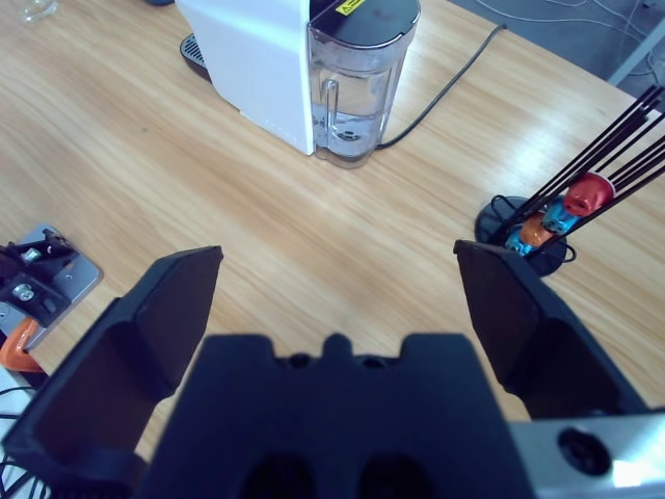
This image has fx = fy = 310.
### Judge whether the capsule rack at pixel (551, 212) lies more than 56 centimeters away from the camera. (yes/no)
no

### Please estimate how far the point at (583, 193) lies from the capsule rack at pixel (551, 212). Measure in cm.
3.6

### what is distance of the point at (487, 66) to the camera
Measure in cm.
49.0

